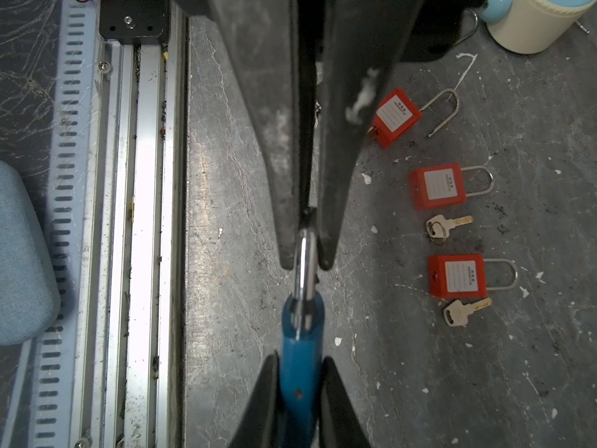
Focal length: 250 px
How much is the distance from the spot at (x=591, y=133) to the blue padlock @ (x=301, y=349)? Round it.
Best guess: 42cm.
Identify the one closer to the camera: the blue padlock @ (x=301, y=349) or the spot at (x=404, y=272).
The blue padlock @ (x=301, y=349) is in front.
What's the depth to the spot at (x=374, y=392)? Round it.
25cm.
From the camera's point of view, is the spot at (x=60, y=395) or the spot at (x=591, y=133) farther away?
The spot at (x=591, y=133) is farther.
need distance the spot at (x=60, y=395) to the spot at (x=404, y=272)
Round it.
35cm or so.
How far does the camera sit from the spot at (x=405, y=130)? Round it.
Roughly 27cm from the viewpoint.
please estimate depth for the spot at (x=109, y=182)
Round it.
It's 26cm away.
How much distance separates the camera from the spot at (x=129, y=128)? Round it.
27cm.
